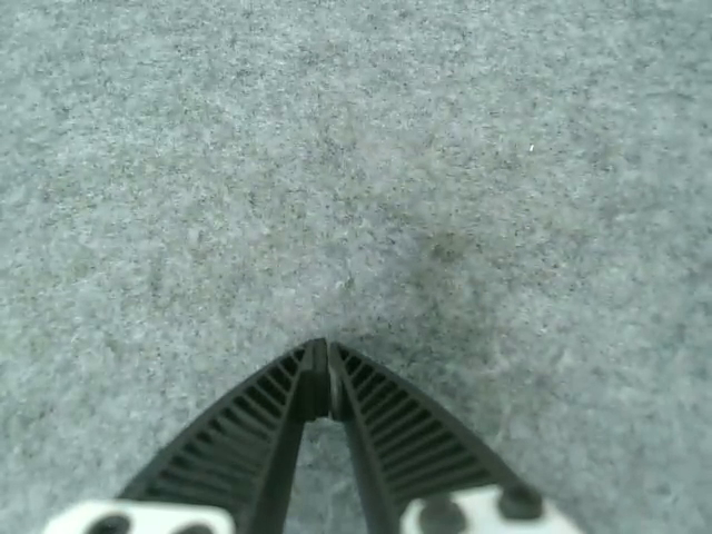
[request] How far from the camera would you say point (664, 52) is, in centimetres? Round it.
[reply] ~23 cm
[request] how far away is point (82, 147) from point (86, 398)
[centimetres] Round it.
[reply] ~10 cm
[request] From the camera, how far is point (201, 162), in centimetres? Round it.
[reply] ~19 cm
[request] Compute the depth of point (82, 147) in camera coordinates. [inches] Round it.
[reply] ~8 in
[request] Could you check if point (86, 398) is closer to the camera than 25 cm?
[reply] yes
